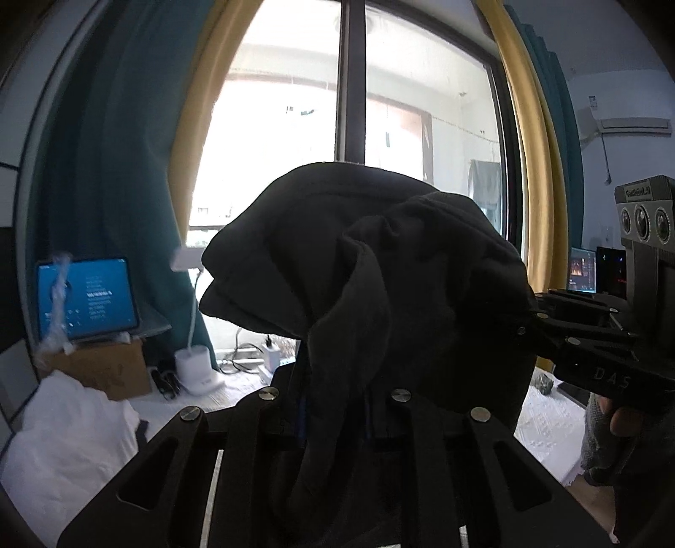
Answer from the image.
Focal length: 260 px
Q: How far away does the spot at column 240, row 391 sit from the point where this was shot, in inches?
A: about 19.6 in
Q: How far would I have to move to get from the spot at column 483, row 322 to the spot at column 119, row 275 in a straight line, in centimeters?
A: about 59.1 cm
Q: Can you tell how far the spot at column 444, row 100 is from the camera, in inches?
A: about 34.4 in
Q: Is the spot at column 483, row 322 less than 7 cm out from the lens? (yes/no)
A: no
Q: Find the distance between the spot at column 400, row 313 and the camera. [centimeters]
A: about 11.4 cm
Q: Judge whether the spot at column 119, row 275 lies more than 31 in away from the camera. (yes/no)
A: no
